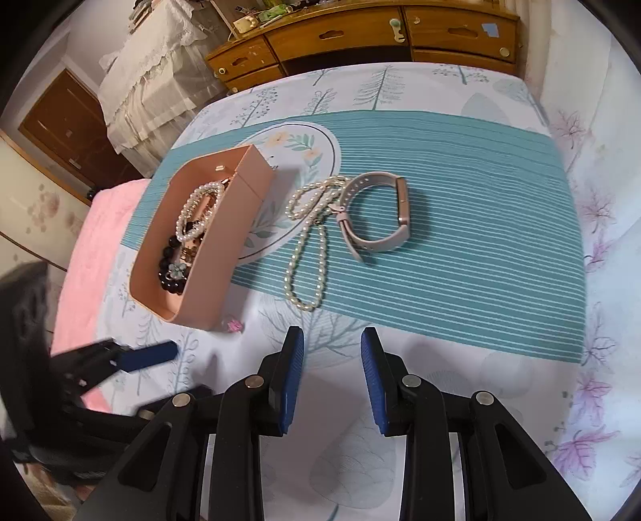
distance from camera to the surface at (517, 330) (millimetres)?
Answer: 132 millimetres
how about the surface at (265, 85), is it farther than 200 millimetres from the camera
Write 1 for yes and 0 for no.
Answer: 1
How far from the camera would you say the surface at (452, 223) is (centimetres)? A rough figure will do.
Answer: 18 centimetres
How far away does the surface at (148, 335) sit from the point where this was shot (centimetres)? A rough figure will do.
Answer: 22 centimetres
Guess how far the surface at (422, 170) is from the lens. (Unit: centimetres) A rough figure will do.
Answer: 20 centimetres
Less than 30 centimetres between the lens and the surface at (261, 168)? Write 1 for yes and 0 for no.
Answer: 1
